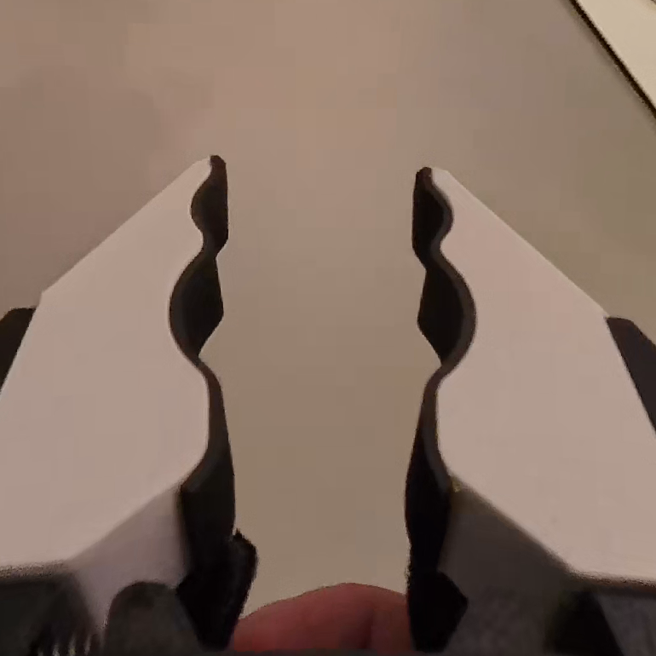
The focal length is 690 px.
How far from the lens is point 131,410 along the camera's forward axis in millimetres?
80

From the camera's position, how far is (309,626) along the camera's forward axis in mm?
234

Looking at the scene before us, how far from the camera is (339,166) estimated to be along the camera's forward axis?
0.283 m

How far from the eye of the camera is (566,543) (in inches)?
2.70

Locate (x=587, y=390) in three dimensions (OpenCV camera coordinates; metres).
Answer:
(0.031, 0.007, 0.083)

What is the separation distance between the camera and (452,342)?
10.3 centimetres

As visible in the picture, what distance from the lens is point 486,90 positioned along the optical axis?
1.033 feet

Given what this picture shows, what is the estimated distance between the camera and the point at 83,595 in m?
0.067

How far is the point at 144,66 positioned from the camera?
0.879ft

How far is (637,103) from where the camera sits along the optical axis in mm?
341
